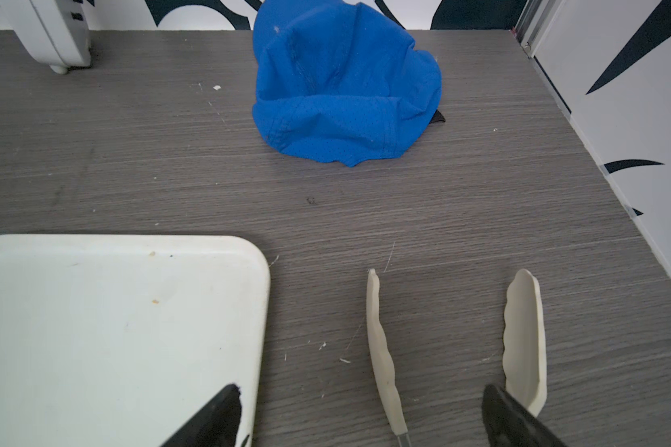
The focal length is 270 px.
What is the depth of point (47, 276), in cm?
19.4
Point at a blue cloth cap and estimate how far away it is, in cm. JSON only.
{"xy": [347, 84], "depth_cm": 30.0}
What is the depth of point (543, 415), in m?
0.18
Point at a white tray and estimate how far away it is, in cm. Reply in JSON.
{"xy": [129, 319], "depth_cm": 18.5}
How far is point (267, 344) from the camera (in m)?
0.19
